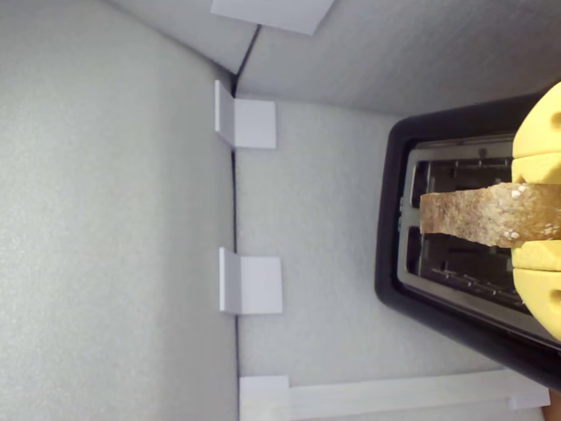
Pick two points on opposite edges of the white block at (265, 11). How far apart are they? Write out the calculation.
Physical span ≈ 12.0 cm
Edges: (211, 11), (327, 11)
Span in pixels = 327 - 211 = 116 px
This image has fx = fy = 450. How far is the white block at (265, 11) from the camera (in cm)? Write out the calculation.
Depth = focal length × physical span / span in pixels = 450 × 12.0 / 116 = 46.6 cm
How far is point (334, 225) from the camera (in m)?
0.607
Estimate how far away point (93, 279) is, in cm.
35.7
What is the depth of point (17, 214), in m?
0.327
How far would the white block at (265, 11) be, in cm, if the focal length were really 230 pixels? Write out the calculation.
Depth = focal length × physical span / span in pixels = 230 × 12.0 / 116 = 23.8 cm
